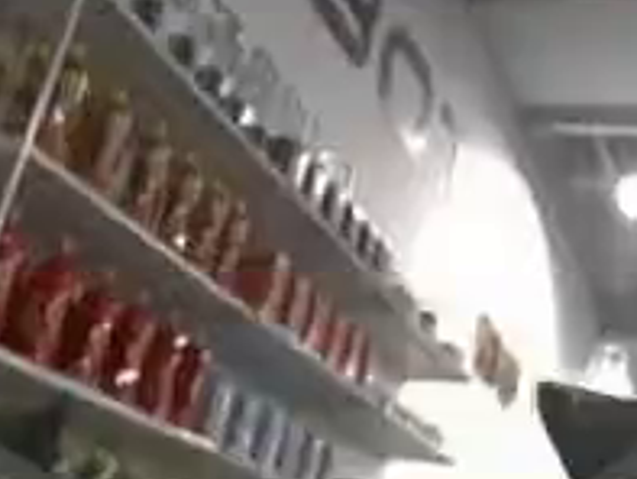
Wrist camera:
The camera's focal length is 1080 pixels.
How far is the spot at pixel (172, 360) located from the spot at pixel (347, 474)?
(A) 1.75m (B) 1.15m (C) 4.05m (D) 2.66m
-> A
Figure out the depth difference between the spot at pixel (606, 72) and the closer spot at pixel (412, 351)
(A) 2.87m (B) 1.54m
-> B
Could you tell me how far apart the spot at pixel (606, 72) and the spot at pixel (428, 108) really are?
(A) 0.59m (B) 1.24m
-> B
In this picture, how far from the camera is the spot at pixel (428, 108)?
(A) 4.60m (B) 2.86m
-> A
Say the depth of the spot at pixel (172, 360).
(A) 2.32m (B) 1.47m
-> A
Camera distance of the spot at pixel (499, 95)?
(A) 5.57m (B) 11.65m (C) 24.35m
-> A
depth of the spot at pixel (347, 474)
(A) 3.92m (B) 6.00m
-> A
